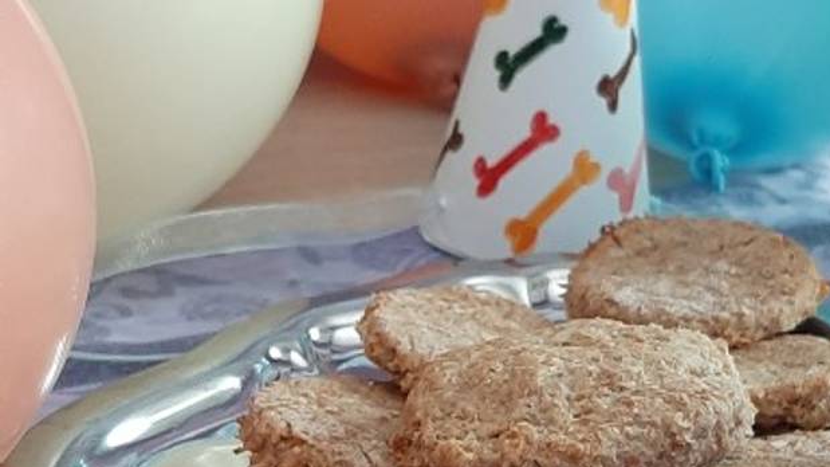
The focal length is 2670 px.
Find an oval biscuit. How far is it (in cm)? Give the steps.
Position in the image: (573, 413)
Endpoints: (393, 440), (744, 395)
Span in the image = √((744 - 393)² + (440 - 395)²) = 354 px
Real span ≈ 6.0 cm
Distance from the camera = focal length · real span / span in the image = 2670 · 6.0 / 354 = 45.3 cm
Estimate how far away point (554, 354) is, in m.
0.472
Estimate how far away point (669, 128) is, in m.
0.650
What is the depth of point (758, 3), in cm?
61.4
